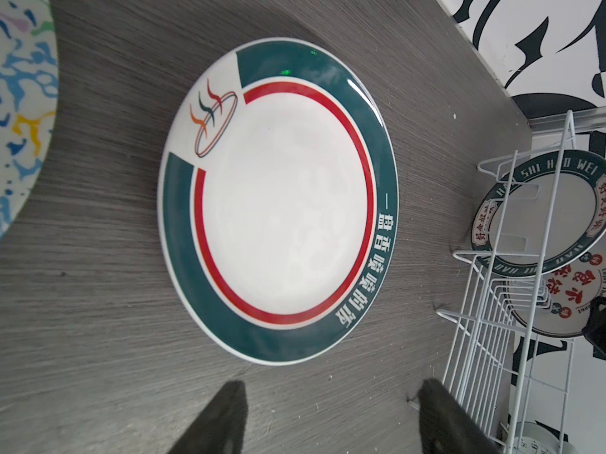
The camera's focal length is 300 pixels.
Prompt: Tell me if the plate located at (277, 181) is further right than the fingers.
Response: No.

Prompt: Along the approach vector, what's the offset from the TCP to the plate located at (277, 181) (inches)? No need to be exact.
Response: 6

